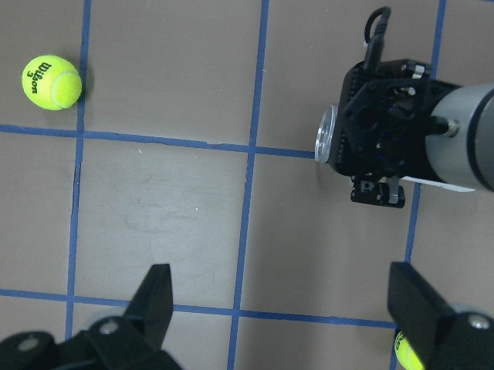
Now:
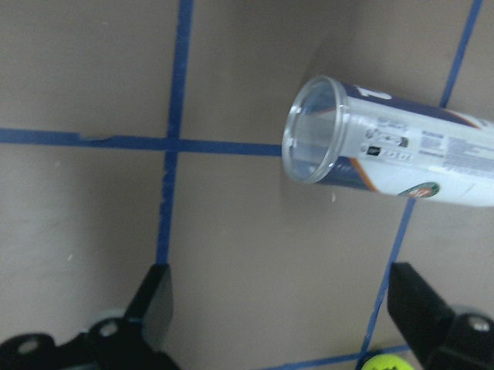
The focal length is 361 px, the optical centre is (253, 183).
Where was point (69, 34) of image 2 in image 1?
[207, 94]
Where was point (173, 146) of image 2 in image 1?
[252, 150]
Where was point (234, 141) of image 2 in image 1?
[286, 148]
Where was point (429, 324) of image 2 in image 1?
on the gripper
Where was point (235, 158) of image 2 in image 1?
[287, 158]
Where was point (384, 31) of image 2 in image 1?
hidden
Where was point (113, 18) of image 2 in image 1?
[226, 86]
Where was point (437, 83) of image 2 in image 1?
hidden
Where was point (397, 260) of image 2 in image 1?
[413, 244]
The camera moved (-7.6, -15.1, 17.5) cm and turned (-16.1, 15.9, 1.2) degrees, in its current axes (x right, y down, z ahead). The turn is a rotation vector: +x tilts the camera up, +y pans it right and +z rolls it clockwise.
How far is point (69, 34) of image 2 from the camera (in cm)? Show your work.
Same point in image 1: (207, 94)
Lens distortion: small
With the camera's turn undone = (207, 94) rotated by (16.1, -15.9, -1.2) degrees = (81, -37)
Shift in y = -37 - 34 = -71 px
Pixels from centre = -37 - 183 = -220 px
Depth = (focal length * move down - pixels from centre * move ahead) / shift = (361 * (-15.1) - (-220) * 17.5) / (-71) = (-5451.1 - (-3850)) / (-71) = -1601.1 / (-71) = 22.6 cm
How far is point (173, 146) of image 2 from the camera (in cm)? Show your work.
Same point in image 1: (252, 150)
Lens distortion: small
With the camera's turn undone = (252, 150) rotated by (16.1, -15.9, -1.2) degrees = (143, 39)
Shift in y = 39 - 146 = -107 px
Pixels from centre = 39 - 183 = -144 px
Depth = (focal length * move down - pixels from centre * move ahead) / shift = (361 * (-15.1) - (-144) * 17.5) / (-107) = (-5451.1 - (-2520)) / (-107) = -2931.1 / (-107) = 27.4 cm
